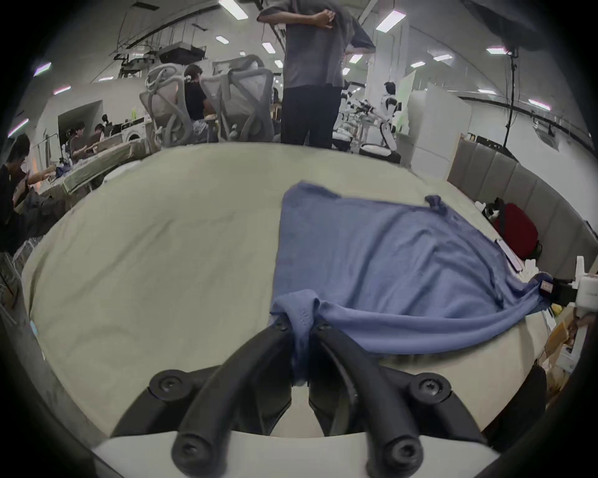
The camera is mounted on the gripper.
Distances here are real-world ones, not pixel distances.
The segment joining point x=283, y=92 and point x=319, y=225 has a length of 0.92 m.
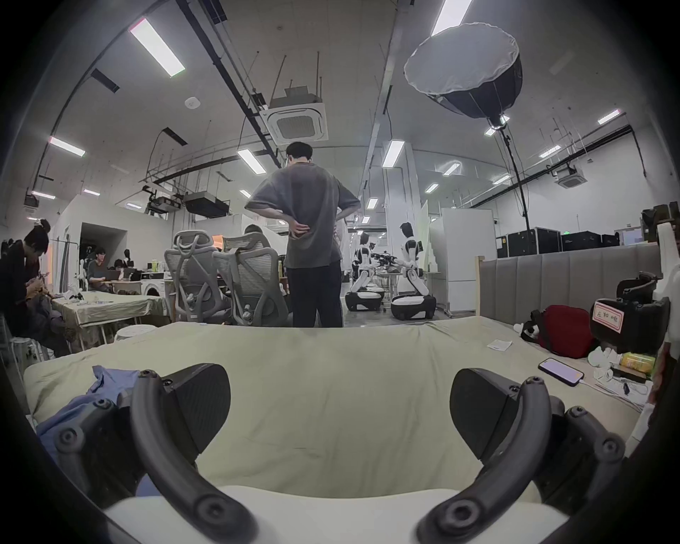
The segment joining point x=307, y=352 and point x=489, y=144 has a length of 8.00 m.
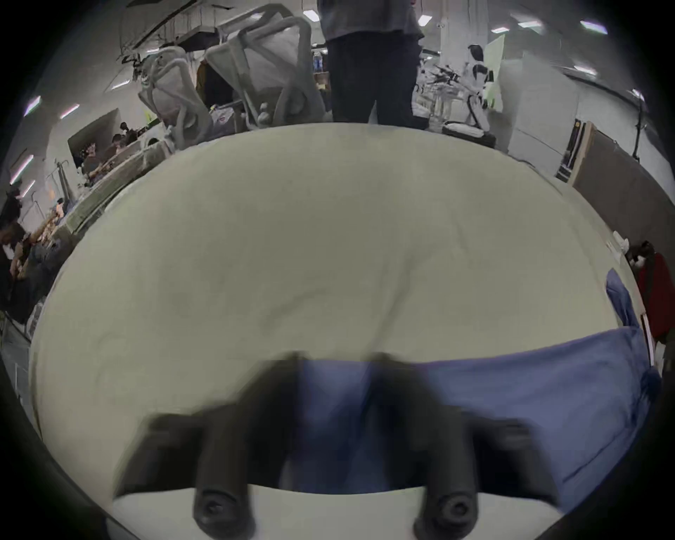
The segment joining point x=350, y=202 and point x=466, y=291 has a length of 0.15 m.
